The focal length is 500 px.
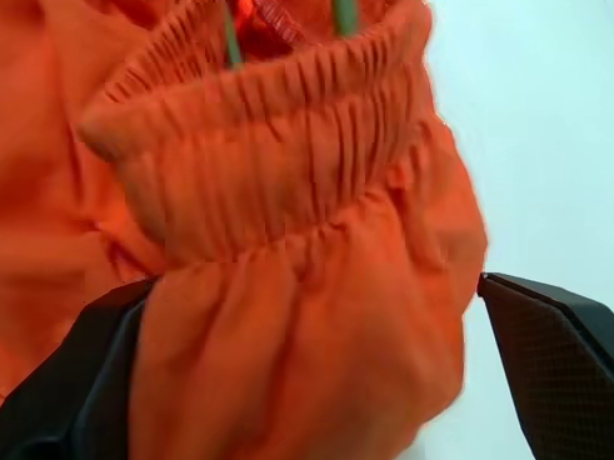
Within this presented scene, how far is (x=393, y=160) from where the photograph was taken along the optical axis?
0.265ft

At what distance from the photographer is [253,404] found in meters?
0.07

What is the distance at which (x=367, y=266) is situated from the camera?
7.3cm

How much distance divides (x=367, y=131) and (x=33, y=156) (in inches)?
2.84

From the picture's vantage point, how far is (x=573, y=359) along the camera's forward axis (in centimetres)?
7.4

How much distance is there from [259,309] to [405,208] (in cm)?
3.0

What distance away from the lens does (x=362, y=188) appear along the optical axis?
0.08 meters

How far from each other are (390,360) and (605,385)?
0.093 feet

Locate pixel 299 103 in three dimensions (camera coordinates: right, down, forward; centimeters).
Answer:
(-0.1, -1.8, 7.0)

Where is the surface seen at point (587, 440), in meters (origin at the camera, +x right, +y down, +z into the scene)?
(0.040, 0.030, 0.072)

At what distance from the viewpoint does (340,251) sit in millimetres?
75

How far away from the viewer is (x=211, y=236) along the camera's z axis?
7.2 centimetres

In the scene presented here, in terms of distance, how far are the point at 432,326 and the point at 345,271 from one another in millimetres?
18

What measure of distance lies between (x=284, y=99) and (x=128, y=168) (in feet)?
0.08

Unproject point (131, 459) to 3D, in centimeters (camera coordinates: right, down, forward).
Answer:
(-2.5, 3.3, 6.9)

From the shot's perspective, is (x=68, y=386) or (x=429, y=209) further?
(x=429, y=209)

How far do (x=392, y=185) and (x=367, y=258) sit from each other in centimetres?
1.5

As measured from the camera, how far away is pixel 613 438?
6.7cm

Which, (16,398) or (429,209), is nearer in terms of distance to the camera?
(16,398)

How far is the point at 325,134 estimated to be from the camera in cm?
7.1
